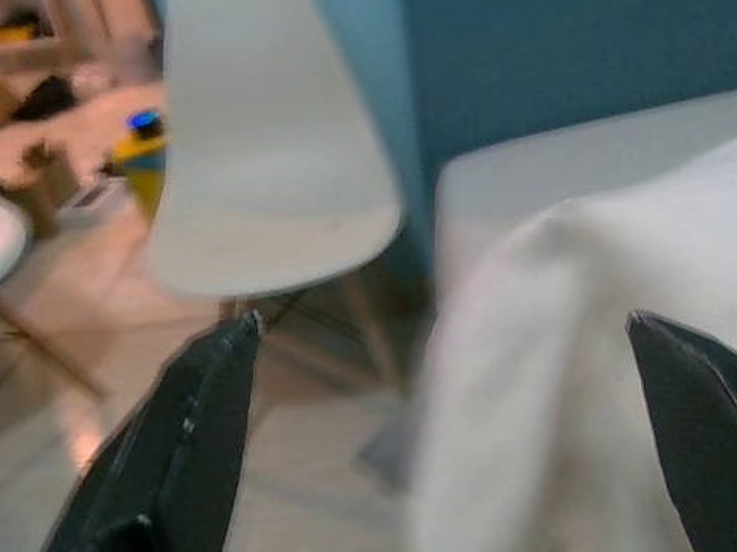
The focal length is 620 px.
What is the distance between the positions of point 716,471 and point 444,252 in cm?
71.3

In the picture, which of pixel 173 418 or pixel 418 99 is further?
pixel 418 99

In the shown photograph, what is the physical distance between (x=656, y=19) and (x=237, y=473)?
99.8 centimetres

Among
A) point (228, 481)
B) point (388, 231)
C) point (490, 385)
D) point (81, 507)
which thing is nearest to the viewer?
point (81, 507)

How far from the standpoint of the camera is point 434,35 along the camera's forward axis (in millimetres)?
923

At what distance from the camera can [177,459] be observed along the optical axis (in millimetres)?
76

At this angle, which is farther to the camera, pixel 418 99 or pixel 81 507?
pixel 418 99

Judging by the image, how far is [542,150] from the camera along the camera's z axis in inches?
35.95

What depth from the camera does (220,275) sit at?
2.836 ft

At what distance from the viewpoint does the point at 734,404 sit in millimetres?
80

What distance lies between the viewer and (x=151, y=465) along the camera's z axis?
74mm

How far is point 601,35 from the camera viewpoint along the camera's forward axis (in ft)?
2.97

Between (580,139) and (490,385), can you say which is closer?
(490,385)

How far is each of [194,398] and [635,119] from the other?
0.98 m

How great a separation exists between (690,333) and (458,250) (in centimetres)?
67.6

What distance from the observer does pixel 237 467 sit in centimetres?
9.8

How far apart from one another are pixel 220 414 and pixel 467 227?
28.68 inches

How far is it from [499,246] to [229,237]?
2.627 feet

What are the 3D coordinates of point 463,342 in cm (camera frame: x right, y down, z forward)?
(2.4, 1.7, 15.8)

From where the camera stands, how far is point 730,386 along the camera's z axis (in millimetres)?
82

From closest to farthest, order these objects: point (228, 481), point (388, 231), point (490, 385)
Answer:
point (228, 481) < point (490, 385) < point (388, 231)

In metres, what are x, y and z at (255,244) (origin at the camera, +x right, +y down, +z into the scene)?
(-0.162, -0.046, 0.902)

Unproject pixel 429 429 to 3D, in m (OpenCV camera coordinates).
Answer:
(0.016, 0.040, 0.161)
